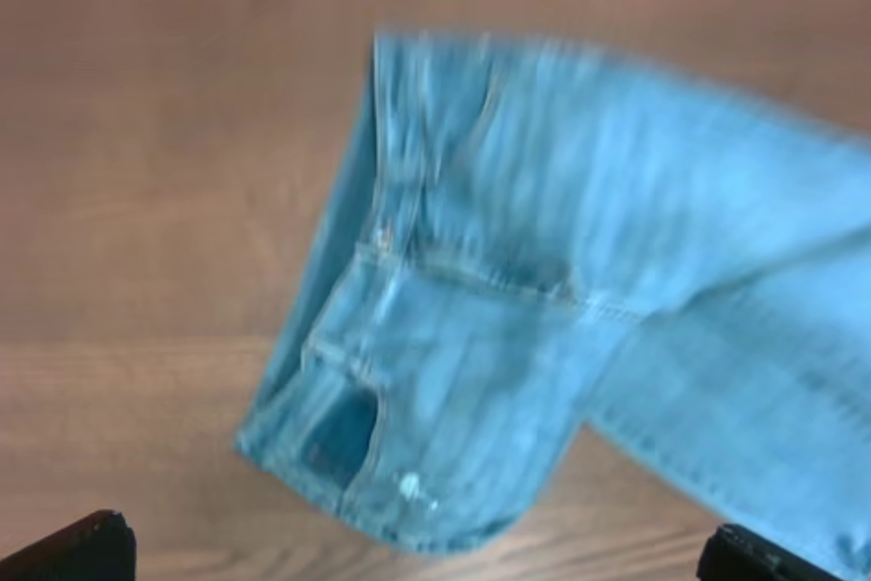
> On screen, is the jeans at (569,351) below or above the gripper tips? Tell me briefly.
In the picture, the jeans at (569,351) is above the gripper tips.
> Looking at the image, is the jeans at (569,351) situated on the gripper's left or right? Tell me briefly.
That's right.
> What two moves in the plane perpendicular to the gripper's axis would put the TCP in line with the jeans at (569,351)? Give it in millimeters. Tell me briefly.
It's 103 mm right and 122 mm down.
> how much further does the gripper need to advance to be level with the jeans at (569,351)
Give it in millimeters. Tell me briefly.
About 297 mm along the axis.
